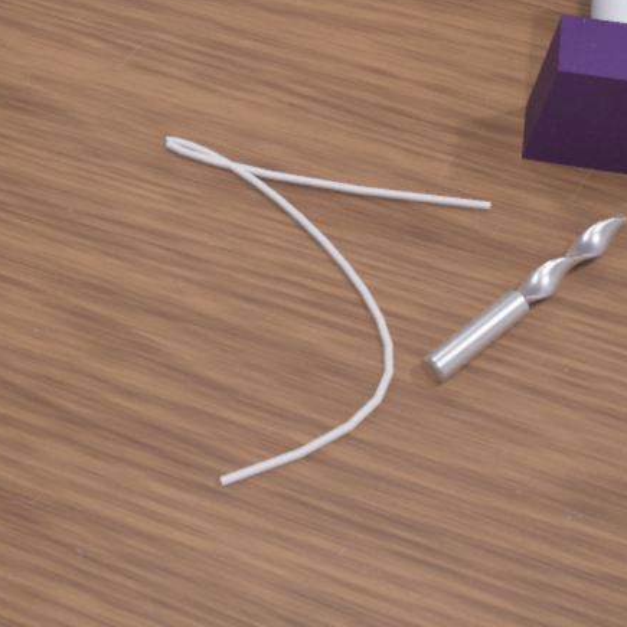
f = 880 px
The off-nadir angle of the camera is 25 deg.
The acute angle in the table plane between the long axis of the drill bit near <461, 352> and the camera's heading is 46 deg.
